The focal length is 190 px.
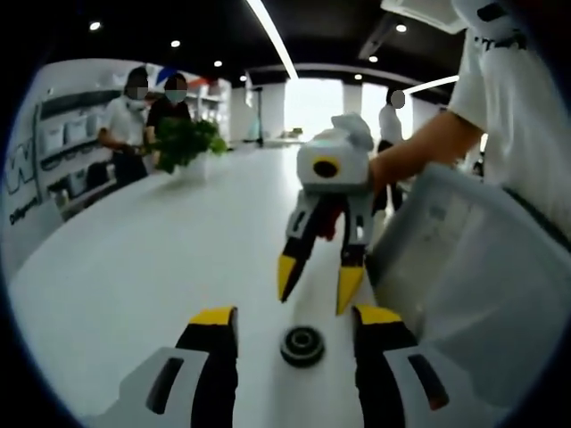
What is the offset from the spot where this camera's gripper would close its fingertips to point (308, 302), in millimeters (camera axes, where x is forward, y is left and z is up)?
(105, -18, -46)

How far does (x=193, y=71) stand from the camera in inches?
104.04

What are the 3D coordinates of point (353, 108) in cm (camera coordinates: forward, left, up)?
(431.7, -169.0, 299.2)

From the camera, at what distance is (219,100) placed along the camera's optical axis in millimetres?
3405

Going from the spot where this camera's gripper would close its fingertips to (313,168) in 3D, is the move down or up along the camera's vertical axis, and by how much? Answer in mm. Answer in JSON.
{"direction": "up", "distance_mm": 107}

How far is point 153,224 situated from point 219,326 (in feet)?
1.479

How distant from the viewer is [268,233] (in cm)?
37.2

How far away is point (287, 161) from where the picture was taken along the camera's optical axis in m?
1.095

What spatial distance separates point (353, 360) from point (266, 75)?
5.798 meters

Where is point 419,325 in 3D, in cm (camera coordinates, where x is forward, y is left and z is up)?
(15.3, -14.5, -12.0)

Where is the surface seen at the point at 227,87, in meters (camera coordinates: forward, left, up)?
(3.905, 1.650, 3.427)

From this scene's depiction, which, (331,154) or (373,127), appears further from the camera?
(373,127)

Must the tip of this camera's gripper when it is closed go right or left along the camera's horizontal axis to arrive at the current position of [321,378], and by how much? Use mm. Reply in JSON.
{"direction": "right", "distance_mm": 25}

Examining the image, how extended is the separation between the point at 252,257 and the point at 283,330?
5.66 inches

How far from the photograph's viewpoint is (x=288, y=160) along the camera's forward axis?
1.171 metres

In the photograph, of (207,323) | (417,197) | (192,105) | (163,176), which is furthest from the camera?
(192,105)

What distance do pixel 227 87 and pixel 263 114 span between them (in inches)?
51.11

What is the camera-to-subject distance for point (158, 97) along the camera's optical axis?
1821 mm

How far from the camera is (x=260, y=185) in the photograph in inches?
26.20

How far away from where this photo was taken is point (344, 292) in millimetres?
159

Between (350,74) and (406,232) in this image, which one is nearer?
(406,232)

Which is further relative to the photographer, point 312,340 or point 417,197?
point 417,197

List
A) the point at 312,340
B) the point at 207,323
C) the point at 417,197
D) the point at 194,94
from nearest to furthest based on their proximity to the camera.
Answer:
the point at 207,323, the point at 312,340, the point at 417,197, the point at 194,94

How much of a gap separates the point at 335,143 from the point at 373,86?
5661 mm

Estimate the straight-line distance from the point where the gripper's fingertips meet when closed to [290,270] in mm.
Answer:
74

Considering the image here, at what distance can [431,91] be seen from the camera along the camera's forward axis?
3.498m

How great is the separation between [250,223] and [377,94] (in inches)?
219.04
